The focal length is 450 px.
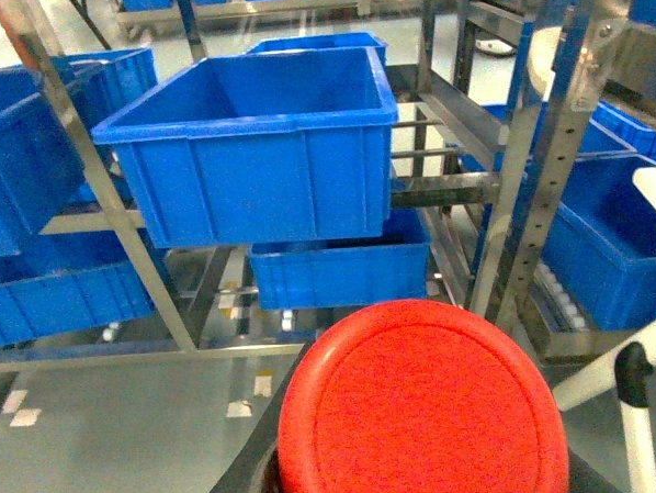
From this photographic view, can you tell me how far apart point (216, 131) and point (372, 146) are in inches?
6.99

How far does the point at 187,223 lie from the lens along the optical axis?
58.3 cm

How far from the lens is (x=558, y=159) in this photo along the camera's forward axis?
2.385 feet

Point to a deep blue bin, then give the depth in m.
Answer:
(257,148), 0.521 m

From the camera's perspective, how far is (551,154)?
2.364 feet

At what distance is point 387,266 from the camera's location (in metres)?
1.031

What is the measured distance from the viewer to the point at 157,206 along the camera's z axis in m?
0.570

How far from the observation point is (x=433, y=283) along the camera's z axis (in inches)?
51.09

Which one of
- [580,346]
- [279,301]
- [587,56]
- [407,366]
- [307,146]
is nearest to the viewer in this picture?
[407,366]

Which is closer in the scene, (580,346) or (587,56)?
(587,56)

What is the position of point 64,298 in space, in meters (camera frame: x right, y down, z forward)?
(-0.617, 0.122, 1.043)

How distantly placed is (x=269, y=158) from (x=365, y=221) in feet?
0.472

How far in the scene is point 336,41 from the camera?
129.4 cm

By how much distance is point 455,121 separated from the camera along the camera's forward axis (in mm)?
1062

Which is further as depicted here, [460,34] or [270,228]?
[460,34]

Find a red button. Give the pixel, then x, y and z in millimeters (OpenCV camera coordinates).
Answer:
(422, 406), at (14, 23, 63)

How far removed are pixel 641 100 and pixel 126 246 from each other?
83.7 cm

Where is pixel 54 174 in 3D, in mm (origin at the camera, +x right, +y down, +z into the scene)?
(-446, -118, 732)

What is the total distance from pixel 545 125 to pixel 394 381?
768mm

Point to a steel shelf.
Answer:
(88, 148)
